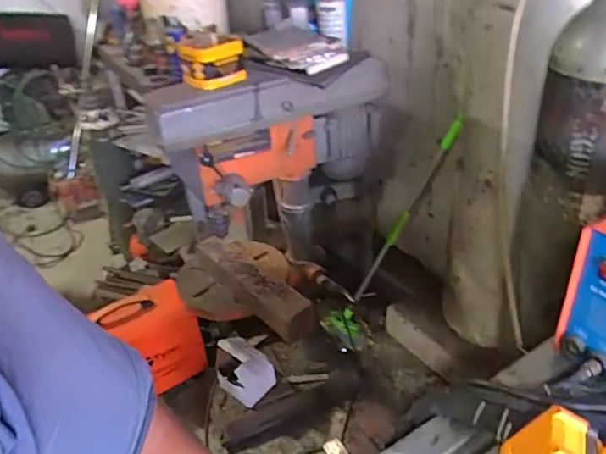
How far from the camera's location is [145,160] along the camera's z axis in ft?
6.921

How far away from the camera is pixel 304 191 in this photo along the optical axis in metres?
1.426

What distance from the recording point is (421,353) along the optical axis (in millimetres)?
1851

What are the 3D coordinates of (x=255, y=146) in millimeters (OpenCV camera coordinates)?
(-117, -198, 1268)

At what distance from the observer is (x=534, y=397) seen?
659mm

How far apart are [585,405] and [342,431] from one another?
3.745ft

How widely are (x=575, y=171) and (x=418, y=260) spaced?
1162 millimetres

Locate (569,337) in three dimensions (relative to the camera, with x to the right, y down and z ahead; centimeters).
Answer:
(37.6, 15.6, 72.4)

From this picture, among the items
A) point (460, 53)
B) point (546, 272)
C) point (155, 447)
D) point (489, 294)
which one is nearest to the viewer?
point (155, 447)

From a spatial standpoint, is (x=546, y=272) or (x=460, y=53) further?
(x=460, y=53)

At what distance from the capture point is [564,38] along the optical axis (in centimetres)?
76.3

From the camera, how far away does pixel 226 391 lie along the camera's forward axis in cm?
170.5

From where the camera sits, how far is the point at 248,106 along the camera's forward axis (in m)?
1.212

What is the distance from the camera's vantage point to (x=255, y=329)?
1.985 m

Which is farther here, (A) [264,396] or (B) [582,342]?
(A) [264,396]

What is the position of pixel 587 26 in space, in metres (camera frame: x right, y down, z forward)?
(0.407, -0.286, 0.735)

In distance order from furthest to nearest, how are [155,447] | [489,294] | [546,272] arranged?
[489,294] → [546,272] → [155,447]

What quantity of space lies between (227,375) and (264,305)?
0.524 metres

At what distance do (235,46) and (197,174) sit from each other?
30.6cm

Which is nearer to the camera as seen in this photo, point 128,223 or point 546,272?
point 546,272

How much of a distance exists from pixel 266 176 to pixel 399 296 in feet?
2.977

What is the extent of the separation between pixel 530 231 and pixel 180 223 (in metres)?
1.305

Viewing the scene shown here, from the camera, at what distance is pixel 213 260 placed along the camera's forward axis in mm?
1409
